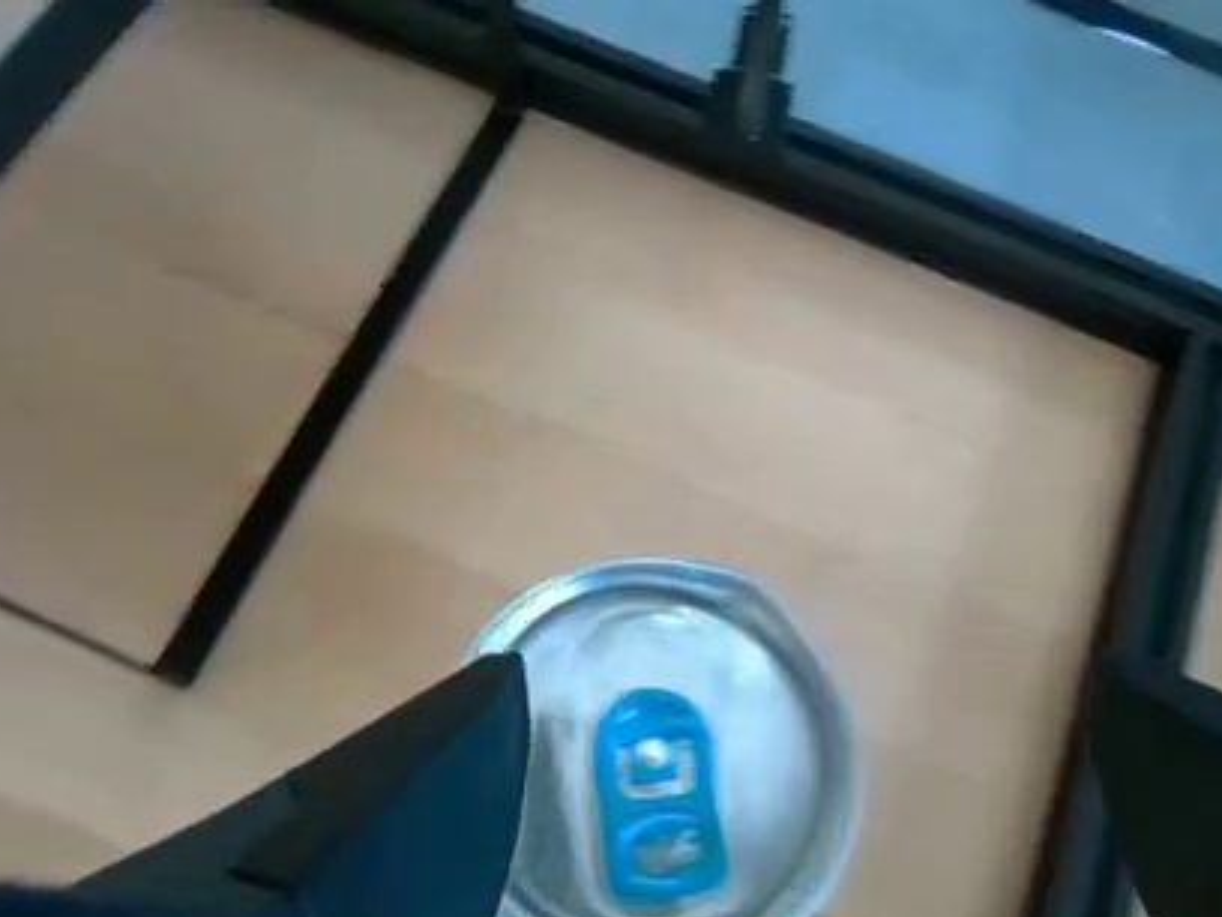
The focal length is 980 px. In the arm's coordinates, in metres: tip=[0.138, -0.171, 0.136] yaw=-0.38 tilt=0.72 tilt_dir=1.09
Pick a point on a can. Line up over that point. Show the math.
Can: pixel (696, 783)
Where the gripper would land: (711, 817)
Error right in the picture ≈ -0.004 m
Error up in the picture ≈ 0.008 m
Picture right, in the arm's axes = (cos(yaw), sin(yaw)) = (cos(-0.38), sin(-0.38)) = (0.929, -0.371)
Picture up, in the arm's axes = (-sin(yaw), cos(yaw)) = (0.371, 0.929)
Move = error right · picture right + error up · picture up = -0.004 · (0.929, -0.371) + 0.008 · (0.371, 0.929) = (-0.001, 0.009) m
New position = tip + move = (0.138, -0.171) + (-0.001, 0.009) = (0.137, -0.162) m
Length of the move = √((-0.001)² + 0.009²) = 0.009 m
Lined up already (within 0.02 m)? 0.009 < 0.02, so yes
